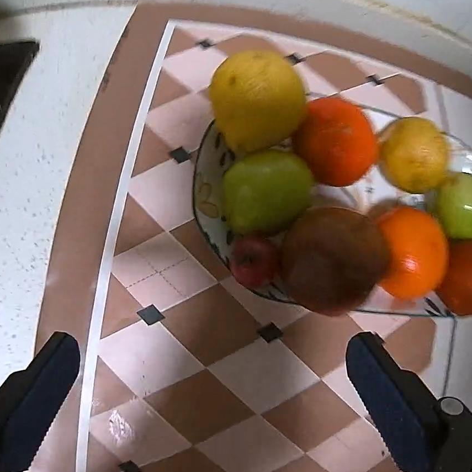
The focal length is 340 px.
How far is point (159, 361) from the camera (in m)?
0.217
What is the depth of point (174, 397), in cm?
21.2
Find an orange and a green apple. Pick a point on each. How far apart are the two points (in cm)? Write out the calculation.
Orange: at (415, 239), depth ≈ 18.3 cm
Green apple: at (268, 187), depth ≈ 18.7 cm
Gap across the image ≈ 9.9 cm
Depth gap = 18.7 - 18.3 = 0.4 cm
Straight-line distance = √(gap across the image² + depth gap²) = √(9.9² + 0.4²) = 9.9 cm
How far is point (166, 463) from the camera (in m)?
0.201
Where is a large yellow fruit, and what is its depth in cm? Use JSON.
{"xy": [256, 92], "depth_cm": 17.4}
